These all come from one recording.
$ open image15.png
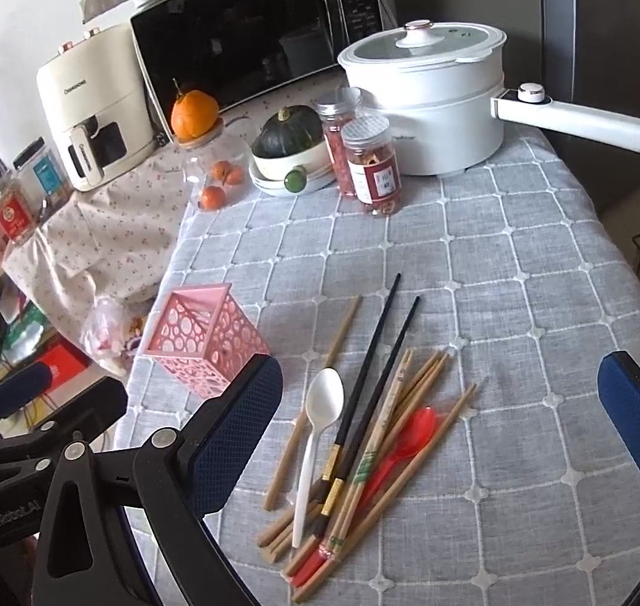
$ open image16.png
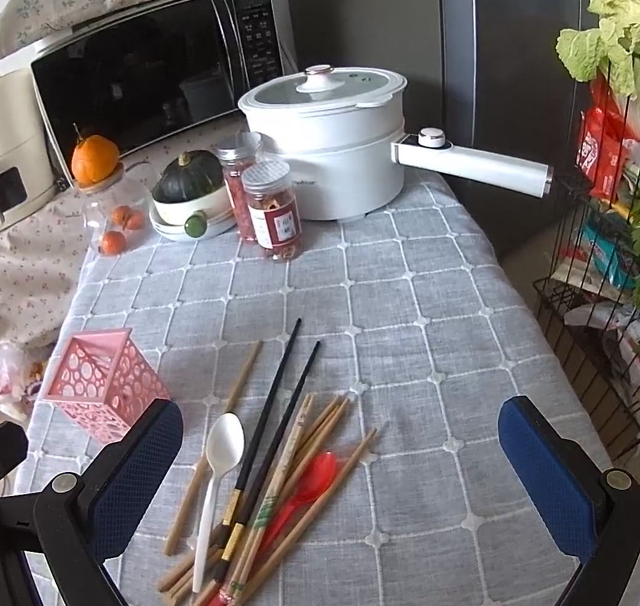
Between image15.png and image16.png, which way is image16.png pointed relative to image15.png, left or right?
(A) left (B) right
B
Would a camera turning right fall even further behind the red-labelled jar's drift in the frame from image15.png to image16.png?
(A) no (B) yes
B
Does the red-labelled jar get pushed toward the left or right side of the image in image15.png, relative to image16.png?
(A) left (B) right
B
